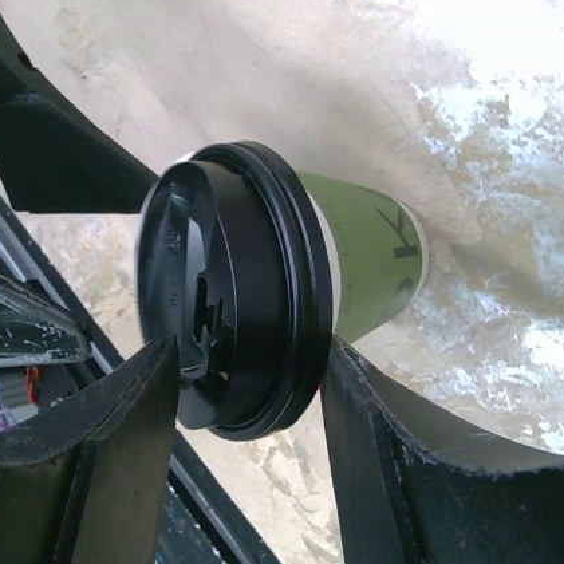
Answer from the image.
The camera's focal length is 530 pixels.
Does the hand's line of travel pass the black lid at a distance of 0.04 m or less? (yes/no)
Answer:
yes
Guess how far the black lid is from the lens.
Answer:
0.133 m
